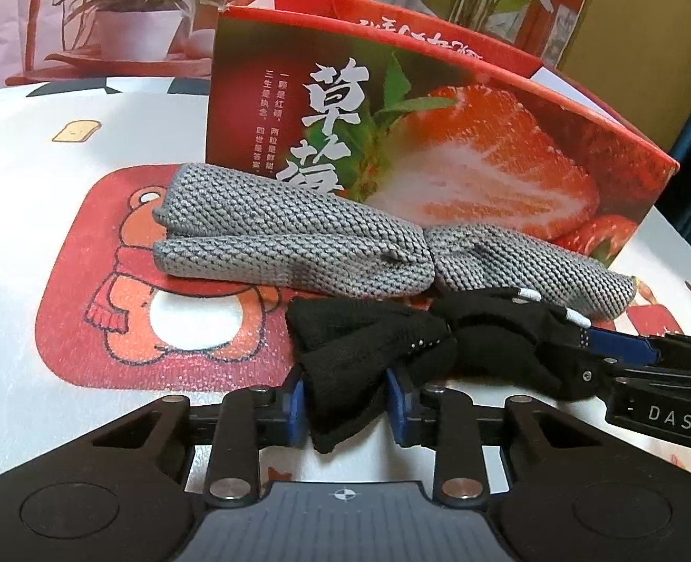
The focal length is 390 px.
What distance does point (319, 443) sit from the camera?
5.55 inches

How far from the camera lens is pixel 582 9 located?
0.499 metres

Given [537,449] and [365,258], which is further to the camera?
[365,258]

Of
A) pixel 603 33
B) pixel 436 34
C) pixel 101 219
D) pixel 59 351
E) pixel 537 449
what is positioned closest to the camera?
pixel 537 449

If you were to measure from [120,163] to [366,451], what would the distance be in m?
0.259

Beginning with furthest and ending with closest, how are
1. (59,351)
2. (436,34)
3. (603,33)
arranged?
(603,33) > (436,34) > (59,351)

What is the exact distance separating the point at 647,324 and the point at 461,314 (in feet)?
0.766

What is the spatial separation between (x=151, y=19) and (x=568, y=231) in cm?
59.9

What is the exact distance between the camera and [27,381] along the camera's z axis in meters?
0.132

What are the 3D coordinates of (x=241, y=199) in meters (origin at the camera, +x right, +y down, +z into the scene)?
(-0.049, -0.038, 0.179)

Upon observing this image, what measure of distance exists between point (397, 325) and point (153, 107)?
328 millimetres

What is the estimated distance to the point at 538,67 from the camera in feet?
1.170

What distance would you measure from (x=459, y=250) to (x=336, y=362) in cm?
11.4

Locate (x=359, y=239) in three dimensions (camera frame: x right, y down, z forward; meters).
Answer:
(0.007, -0.020, 0.197)

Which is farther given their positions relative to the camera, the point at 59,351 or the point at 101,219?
the point at 101,219

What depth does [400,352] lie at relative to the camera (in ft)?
0.504

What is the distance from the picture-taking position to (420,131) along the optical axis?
0.187 m

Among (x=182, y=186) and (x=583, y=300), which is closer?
(x=182, y=186)

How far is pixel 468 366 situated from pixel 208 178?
0.153 m

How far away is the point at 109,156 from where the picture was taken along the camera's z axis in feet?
0.849

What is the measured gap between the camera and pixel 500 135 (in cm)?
18.8

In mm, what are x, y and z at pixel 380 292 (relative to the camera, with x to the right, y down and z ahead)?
(19, 6, 208)

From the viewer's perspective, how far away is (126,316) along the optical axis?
6.78 inches
